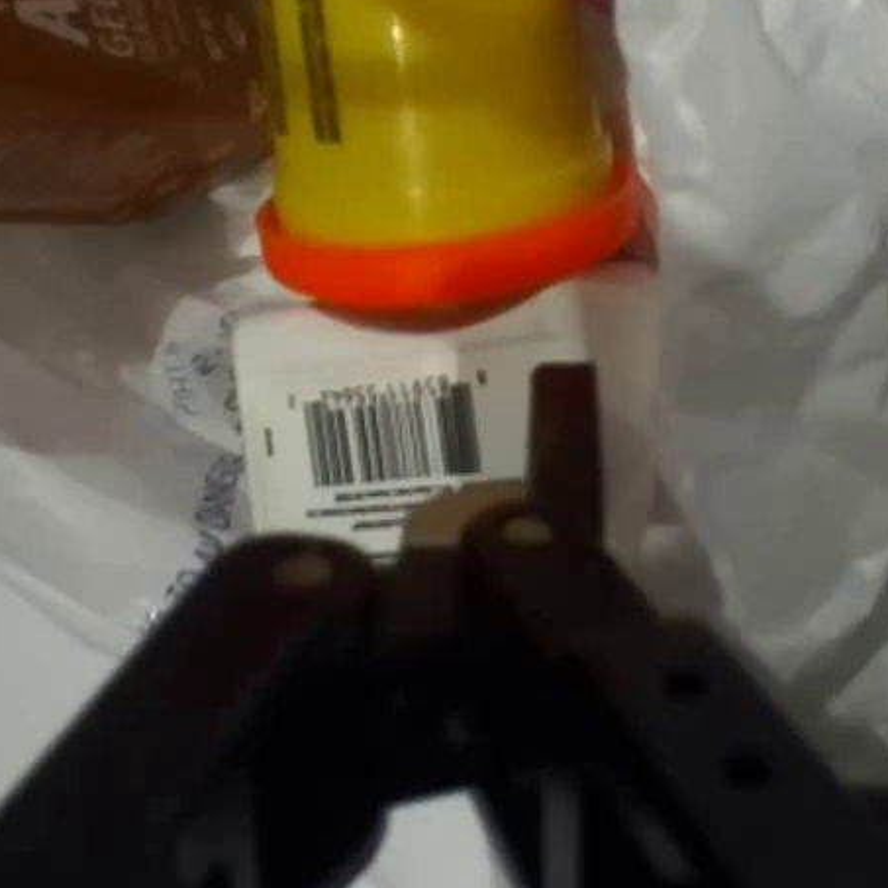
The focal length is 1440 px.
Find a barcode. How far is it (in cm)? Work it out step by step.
Position in the image: (391, 434)
Endpoints: (387, 386), (397, 481)
Apparent size = sqrt((397 - 387)^2 + (481 - 386)^2) = 96 px
Actual size ≈ 1.3 cm
Distance from the camera = focal length * actual size / apparent size = 1440 * 1.3 / 96 = 19.5 cm
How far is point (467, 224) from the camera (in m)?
0.17
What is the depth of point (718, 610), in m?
0.16
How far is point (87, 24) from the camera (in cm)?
19.4
